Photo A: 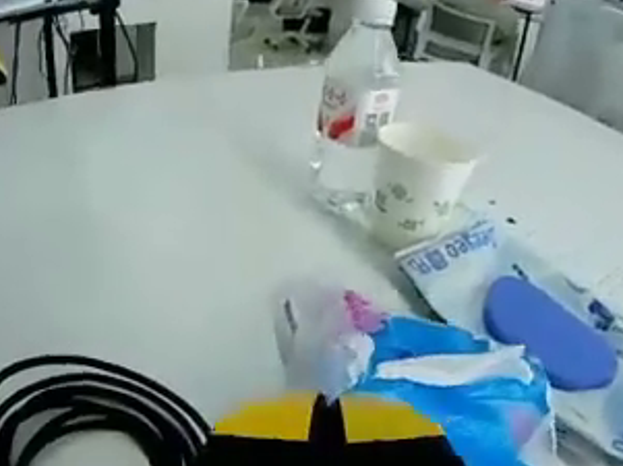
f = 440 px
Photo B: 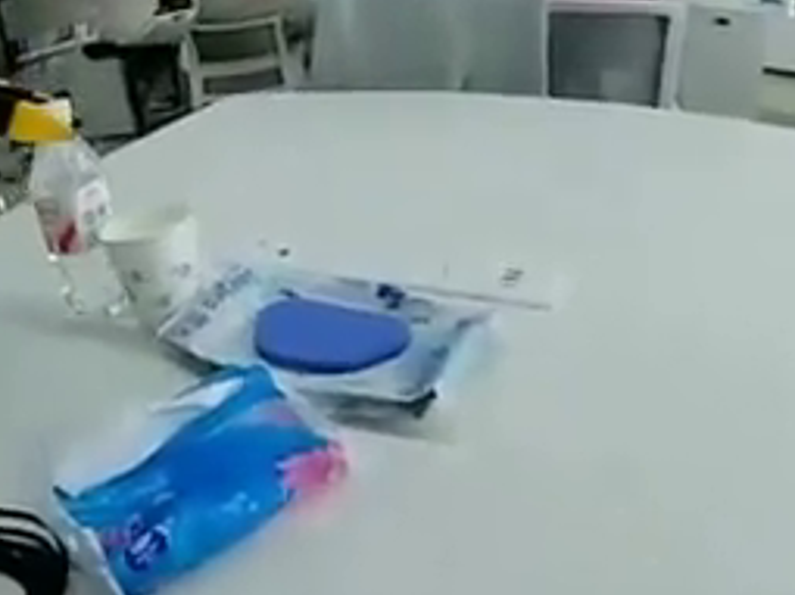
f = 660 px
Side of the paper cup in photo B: left.
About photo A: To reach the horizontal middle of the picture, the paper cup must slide left.
